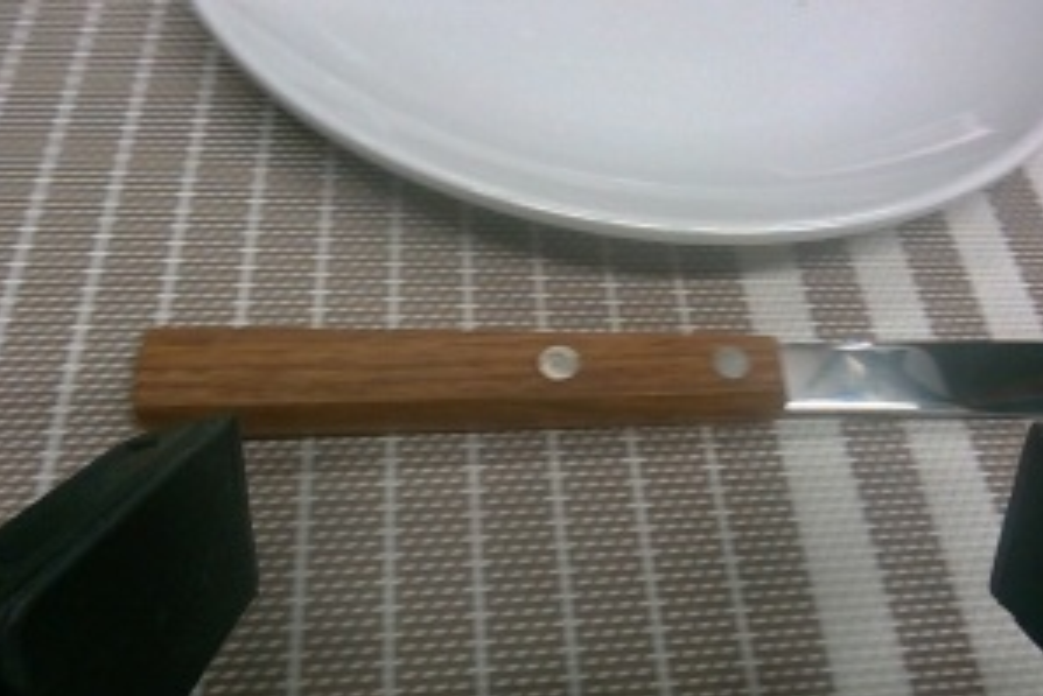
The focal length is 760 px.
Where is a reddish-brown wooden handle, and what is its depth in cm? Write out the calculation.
Position in the image: (299, 379)
Edges: (134, 382), (782, 382)
Size in pixels = 782 − 134 = 648 px
Physical size ≈ 9.6 cm
Distance from the camera = focal length × physical size / size in pixels = 760 × 9.6 / 648 = 11.3 cm
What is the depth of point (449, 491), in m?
0.12
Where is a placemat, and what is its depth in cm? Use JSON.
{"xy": [582, 620], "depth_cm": 11.0}
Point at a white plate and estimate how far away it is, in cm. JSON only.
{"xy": [680, 120], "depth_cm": 15.6}
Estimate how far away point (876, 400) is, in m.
0.13
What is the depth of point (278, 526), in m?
0.11
